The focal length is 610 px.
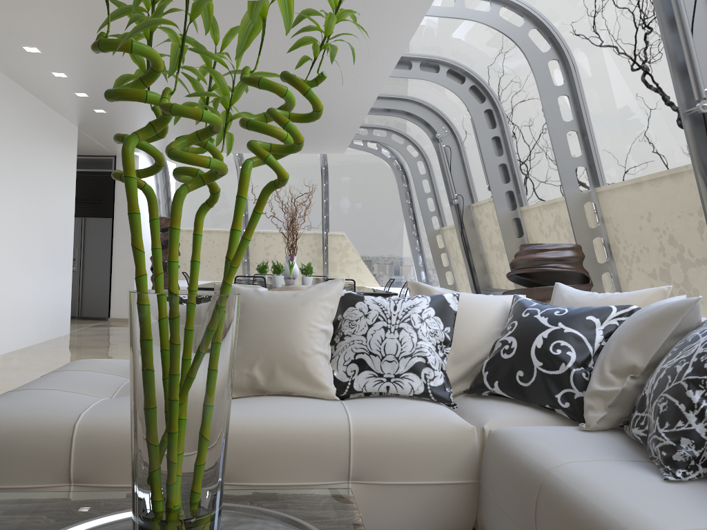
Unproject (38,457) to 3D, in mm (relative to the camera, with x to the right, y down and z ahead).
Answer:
(-1017, 620, 1976)

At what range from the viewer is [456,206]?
315 inches

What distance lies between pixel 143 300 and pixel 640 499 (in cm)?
120

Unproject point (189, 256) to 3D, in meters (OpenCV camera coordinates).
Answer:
(-3.19, -0.17, 11.92)

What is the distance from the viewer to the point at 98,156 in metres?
10.8

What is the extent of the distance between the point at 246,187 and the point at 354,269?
10425 millimetres

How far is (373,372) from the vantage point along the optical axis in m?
2.47

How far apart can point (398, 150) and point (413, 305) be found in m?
7.14

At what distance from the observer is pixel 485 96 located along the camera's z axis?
6.46 m

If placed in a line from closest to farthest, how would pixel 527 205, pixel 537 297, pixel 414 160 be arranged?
pixel 537 297
pixel 527 205
pixel 414 160

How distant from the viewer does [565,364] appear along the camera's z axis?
7.54 ft

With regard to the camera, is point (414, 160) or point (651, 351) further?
point (414, 160)

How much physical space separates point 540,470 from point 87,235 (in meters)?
10.5

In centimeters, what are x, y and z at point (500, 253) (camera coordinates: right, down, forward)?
(177, -14, 734)

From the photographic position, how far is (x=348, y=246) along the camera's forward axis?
37.7 feet

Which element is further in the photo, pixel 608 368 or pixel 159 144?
pixel 159 144

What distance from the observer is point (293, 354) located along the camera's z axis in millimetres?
2434

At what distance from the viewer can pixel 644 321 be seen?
2.03 metres

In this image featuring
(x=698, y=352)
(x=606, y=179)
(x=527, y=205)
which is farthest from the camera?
(x=527, y=205)

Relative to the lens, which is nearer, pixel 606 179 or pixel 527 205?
pixel 606 179

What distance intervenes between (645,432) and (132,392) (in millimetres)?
1463

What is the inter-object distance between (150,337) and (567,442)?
138 cm

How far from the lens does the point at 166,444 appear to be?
1047 mm
